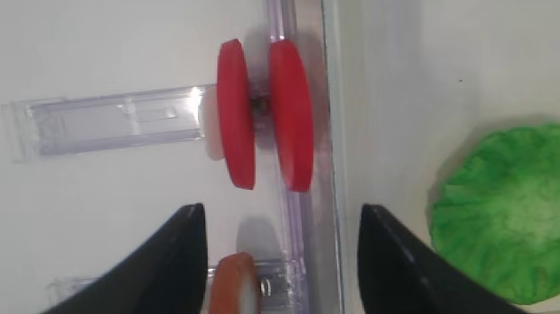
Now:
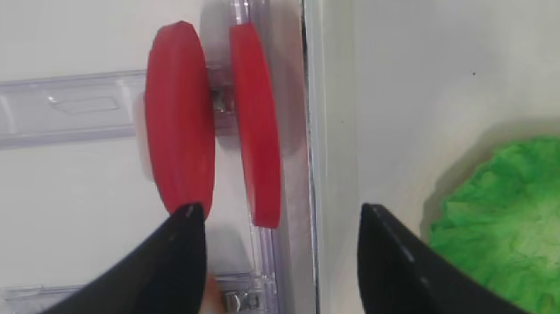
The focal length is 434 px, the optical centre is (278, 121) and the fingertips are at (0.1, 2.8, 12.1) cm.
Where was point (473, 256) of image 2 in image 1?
[471, 234]
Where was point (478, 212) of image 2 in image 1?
[472, 193]
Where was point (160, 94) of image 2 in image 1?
[227, 92]
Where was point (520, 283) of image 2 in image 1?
[514, 258]
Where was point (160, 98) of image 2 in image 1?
[227, 94]
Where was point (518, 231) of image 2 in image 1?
[508, 209]
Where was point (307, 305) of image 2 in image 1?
[331, 288]
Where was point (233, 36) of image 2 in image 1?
[275, 48]
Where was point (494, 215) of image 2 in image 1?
[486, 195]
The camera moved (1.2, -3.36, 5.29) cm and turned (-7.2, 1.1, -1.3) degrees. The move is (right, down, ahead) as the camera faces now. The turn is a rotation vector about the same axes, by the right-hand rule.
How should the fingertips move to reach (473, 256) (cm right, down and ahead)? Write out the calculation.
In image 1: (471, 234)
Lens distortion: small
With the camera's turn undone = (471, 234) rotated by (7.2, -1.1, 1.3) degrees = (455, 181)
Disparity in y = 181 − 256 = -75 px
Pixels from centre = 181 − 121 = 60 px
Depth = (focal length × move down − pixels from centre × move ahead) / disparity = (434 × (-3.36) − 60 × 5.29) / (-75) = (-1458.24 − 317.4) / (-75) = -1775.64 / (-75) = 23.7 cm
Right of the camera ≈ 10.5 cm
Down from the camera ≈ 7.3 cm
From the fingertips = (right, down, depth) − fingertips = (10.5, 7.3, 23.7) − (0.1, 2.8, 12.1) = (10.4, 4.5, 11.6) cm
Would the fingertips close on that exact spot? no
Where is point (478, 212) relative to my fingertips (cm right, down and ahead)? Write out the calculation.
In image 1: (472, 193)
Lens distortion: small
With the camera's turn undone = (472, 193) rotated by (7.2, -1.1, 1.3) degrees = (459, 142)
Disparity in y = 142 − 212 = -70 px
Pixels from centre = 142 − 121 = 21 px
Depth = (focal length × move down − pixels from centre × move ahead) / disparity = (434 × (-3.36) − 21 × 5.29) / (-70) = (-1458.24 − 111.09) / (-70) = -1569.33 / (-70) = 22.4 cm
Right of the camera ≈ 10.2 cm
Down from the camera ≈ 4.6 cm
From the fingertips = (right, down, depth) − fingertips = (10.2, 4.6, 22.4) − (0.1, 2.8, 12.1) = (10.1, 1.8, 10.3) cm
Would the fingertips close on that exact spot? no
